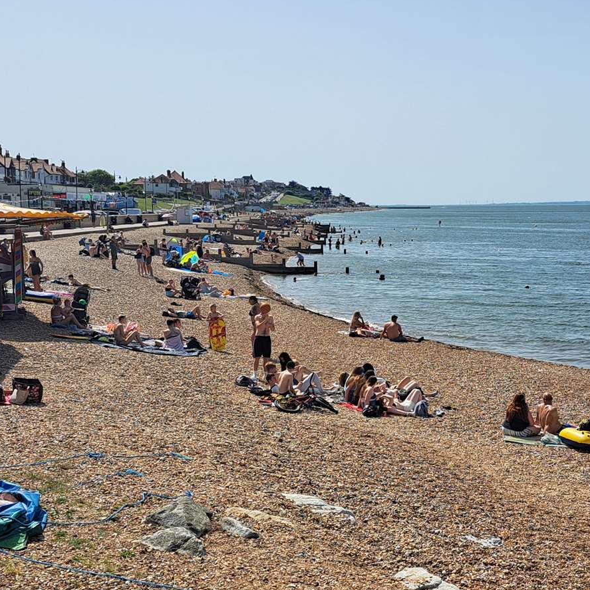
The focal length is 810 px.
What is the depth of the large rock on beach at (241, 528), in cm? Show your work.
Edge pixels: (222, 517), (256, 538)
Physical size ≈ 37.9 cm
Size in pixels = √((256 - 222)² + (538 - 517)²) = 40 px
Distance from the camera = focal length · physical size / size in pixels = 810 · 37.9 / 40 = 767.5 cm
